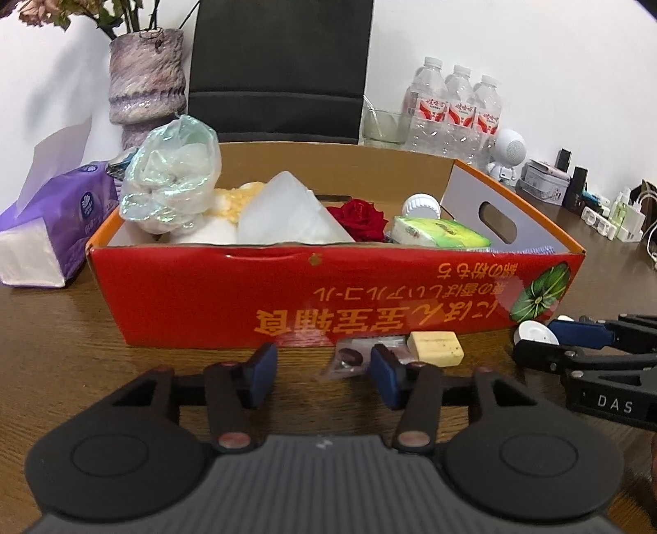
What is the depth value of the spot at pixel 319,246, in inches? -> 5.4
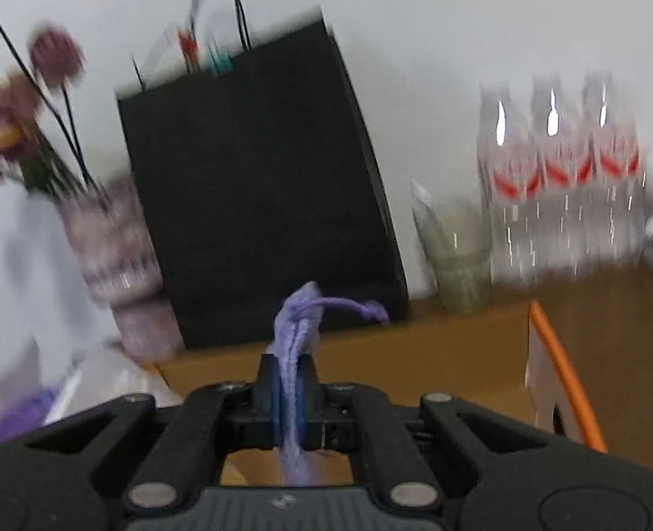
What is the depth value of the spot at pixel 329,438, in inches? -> 3.6
